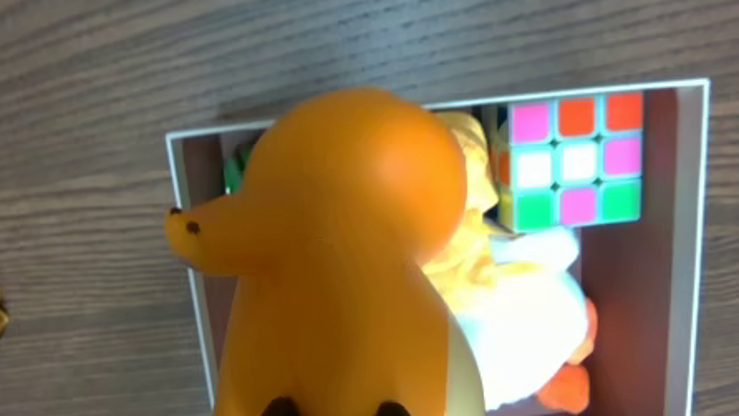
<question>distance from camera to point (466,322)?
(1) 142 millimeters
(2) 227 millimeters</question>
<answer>(2)</answer>
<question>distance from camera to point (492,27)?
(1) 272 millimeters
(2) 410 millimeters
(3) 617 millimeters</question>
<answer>(1)</answer>
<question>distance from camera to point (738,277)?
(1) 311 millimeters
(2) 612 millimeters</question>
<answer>(1)</answer>
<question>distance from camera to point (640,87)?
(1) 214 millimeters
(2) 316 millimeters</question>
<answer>(1)</answer>
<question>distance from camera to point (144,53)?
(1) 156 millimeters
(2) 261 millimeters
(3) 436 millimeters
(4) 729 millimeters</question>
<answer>(2)</answer>
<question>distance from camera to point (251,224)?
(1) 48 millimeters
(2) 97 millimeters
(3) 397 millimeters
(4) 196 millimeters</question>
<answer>(2)</answer>
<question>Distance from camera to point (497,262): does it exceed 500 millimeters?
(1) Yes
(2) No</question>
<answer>(2)</answer>
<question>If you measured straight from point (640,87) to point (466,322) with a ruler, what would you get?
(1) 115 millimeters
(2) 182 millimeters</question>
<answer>(1)</answer>
